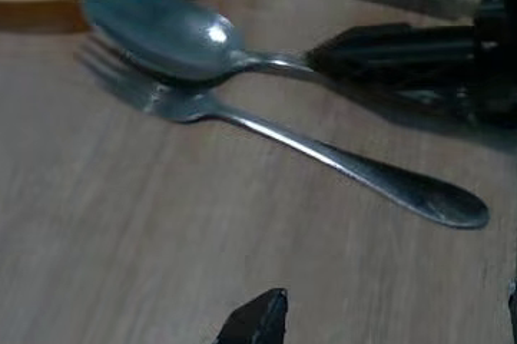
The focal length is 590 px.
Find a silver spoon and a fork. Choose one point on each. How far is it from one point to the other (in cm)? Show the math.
Silver spoon: pixel (182, 39), depth ≈ 22.7 cm
Fork: pixel (185, 103), depth ≈ 22.7 cm
Gap across the image ≈ 2.5 cm
Depth gap = 22.7 - 22.7 = 0.0 cm
Total distance = sqrt(gap across the image^2 + depth gap^2) = sqrt(2.5^2 + 0.0^2) = 2.5 cm
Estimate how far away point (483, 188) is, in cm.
21.6
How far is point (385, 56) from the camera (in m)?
0.219
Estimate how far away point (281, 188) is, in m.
0.212
